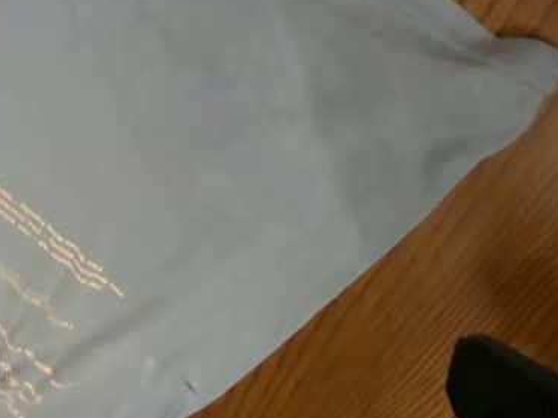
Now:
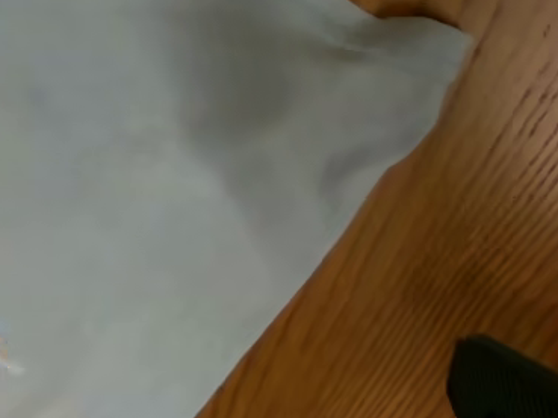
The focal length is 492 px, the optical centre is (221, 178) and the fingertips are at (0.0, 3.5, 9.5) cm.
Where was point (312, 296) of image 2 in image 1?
[393, 263]
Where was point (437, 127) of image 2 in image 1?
[529, 131]
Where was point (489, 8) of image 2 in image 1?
out of view
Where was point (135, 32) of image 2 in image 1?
[293, 21]
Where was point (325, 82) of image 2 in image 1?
[441, 81]
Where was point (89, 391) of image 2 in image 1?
[174, 323]
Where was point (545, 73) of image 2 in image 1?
out of view
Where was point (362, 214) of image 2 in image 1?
[450, 197]
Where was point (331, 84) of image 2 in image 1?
[446, 83]
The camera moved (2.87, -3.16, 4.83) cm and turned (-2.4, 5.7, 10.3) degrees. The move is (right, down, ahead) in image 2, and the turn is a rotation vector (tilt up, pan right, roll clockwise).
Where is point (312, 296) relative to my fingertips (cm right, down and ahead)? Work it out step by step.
In image 1: (393, 263)
Lens distortion: small
Without the rotation = (393, 263) rotated by (2.4, -5.7, -10.3) degrees = (349, 213)
Shift in y = 213 - 296 = -83 px
Pixels from centre = 213 - 178 = 35 px
Depth = (focal length · move down - pixels from centre · move ahead) / shift = (492 · (-3.16) - 35 · 4.83) / (-83) = (-1554.72 - 169.05) / (-83) = -1723.77 / (-83) = 20.8 cm
Right of the camera = (x - centre x) · depth / focal length = (312 - 221) · 20.8 / 492 = 3.8 cm
Down from the camera = (y - centre y) · depth / focal length = (296 - 178) · 20.8 / 492 = 5.0 cm
Offset = (right, down, depth) - fingertips = (3.8, 5.0, 20.8) - (0.0, 3.5, 9.5) = (3.8, 1.5, 11.3) cm
Between the fingers? no
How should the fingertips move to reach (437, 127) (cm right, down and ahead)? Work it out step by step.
In image 1: (529, 131)
Lens distortion: small
Without the rotation = (529, 131) rotated by (2.4, -5.7, -10.3) degrees = (452, 66)
Shift in y = 66 - 127 = -61 px
Pixels from centre = 66 - 178 = -112 px
Depth = (focal length · move down - pixels from centre · move ahead) / shift = (492 · (-3.16) - (-112) · 4.83) / (-61) = (-1554.72 - (-540.96)) / (-61) = -1013.76 / (-61) = 16.6 cm
Right of the camera = (x - centre x) · depth / focal length = (437 - 221) · 16.6 / 492 = 7.3 cm
Down from the camera = (y - centre y) · depth / focal length = (127 - 178) · 16.6 / 492 = -1.7 cm
Offset = (right, down, depth) - fingertips = (7.3, -1.7, 16.6) - (0.0, 3.5, 9.5) = (7.3, -5.2, 7.1) cm
Between the fingers? no
